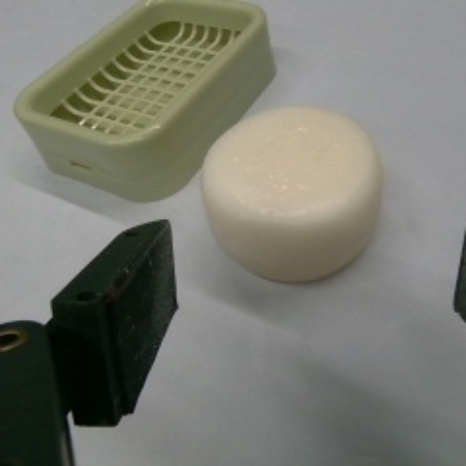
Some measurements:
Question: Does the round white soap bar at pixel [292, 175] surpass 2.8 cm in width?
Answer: Yes.

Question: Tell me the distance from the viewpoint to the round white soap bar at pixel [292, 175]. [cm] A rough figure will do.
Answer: Close to 14 cm.

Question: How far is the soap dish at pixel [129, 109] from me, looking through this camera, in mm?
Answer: The soap dish at pixel [129, 109] sits about 211 mm away.

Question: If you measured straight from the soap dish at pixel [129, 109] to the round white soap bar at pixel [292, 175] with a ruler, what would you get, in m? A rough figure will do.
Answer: Somewhere around 0.11 m.

